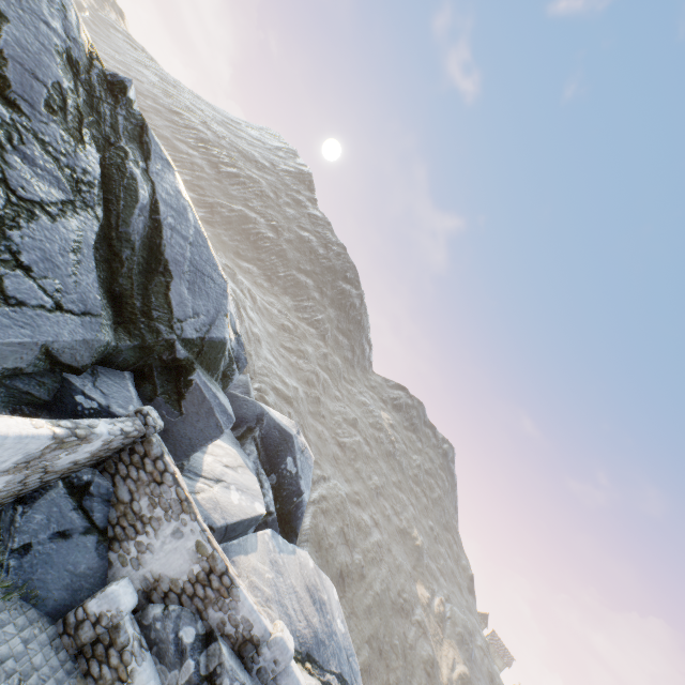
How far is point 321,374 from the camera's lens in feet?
223

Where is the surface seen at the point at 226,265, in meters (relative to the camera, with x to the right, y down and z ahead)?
(-17.25, -11.37, 50.88)

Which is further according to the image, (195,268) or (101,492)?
(195,268)

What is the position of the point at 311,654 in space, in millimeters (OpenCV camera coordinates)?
(-1059, 10832, 11891)

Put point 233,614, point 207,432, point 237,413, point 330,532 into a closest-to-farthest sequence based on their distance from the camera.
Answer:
point 233,614 → point 207,432 → point 237,413 → point 330,532

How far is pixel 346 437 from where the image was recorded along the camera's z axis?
198ft

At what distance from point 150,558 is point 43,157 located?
979 cm

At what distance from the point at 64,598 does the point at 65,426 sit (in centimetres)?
431

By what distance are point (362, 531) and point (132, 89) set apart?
155 feet

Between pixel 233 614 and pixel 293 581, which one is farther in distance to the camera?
pixel 293 581

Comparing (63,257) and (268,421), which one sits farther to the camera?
(268,421)

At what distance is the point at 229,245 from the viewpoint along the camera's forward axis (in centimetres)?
7044

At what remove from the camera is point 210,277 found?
1309 cm

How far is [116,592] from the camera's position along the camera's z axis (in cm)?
727

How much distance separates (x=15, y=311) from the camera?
659 centimetres

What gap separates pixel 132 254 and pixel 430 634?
5828 centimetres

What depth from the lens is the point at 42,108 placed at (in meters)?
8.34

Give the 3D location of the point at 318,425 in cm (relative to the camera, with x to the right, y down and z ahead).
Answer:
(-370, 1275, 5262)

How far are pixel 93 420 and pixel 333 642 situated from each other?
13.4m

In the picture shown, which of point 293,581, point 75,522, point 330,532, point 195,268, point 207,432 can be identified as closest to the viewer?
point 75,522

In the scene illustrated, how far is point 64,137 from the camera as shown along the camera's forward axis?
8.74m

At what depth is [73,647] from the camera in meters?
6.92

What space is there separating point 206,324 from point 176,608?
8134 mm
